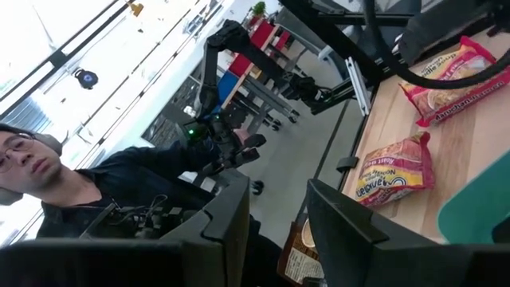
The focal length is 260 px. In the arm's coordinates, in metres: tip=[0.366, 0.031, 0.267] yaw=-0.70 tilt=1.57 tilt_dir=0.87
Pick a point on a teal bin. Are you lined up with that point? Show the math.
Teal bin: pixel (476, 208)
Where the gripper would land if lowered vertically: below the picture
Gap right in the picture ≈ 0.062 m
Gap up in the picture ≈ 0.138 m
Picture right, in the arm's axes = (cos(yaw), sin(yaw)) = (cos(-0.70), sin(-0.70)) = (0.765, -0.644)
Picture up, in the arm's axes = (-sin(yaw), cos(yaw)) = (0.644, 0.765)
Move = gap right × picture right + gap up × picture up = 0.062 × (0.765, -0.644) + 0.138 × (0.644, 0.765) = (0.136, 0.066) m
New position = tip + move = (0.366, 0.031) + (0.136, 0.066) = (0.502, 0.097) m
Length of the move = √(0.136² + 0.066²) = 0.151 m
Lined up (within 0.02 m)? 0.151 ≥ 0.02, so no
